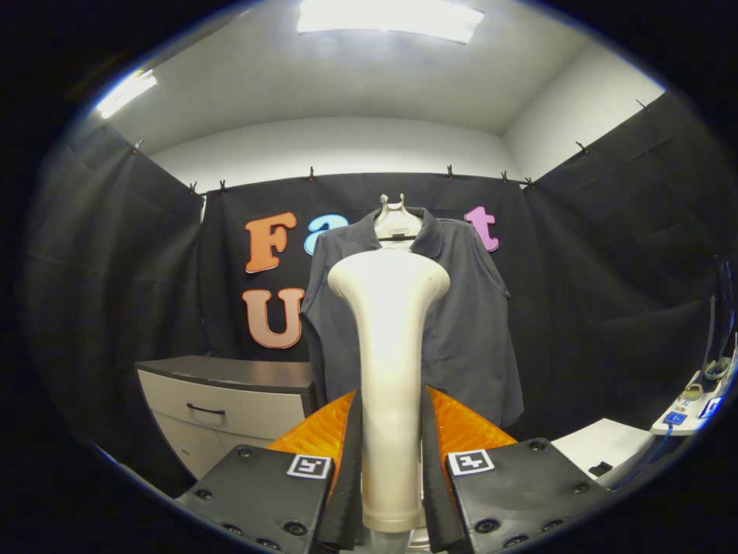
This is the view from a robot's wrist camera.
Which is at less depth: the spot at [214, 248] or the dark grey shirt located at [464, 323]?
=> the dark grey shirt located at [464, 323]
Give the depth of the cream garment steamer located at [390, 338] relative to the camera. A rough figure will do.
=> 13 centimetres
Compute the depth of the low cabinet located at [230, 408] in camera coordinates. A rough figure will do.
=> 43 centimetres
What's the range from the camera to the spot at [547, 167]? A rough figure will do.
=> 160 centimetres
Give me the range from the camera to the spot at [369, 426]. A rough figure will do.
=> 10 centimetres
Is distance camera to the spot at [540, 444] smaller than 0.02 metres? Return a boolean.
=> false
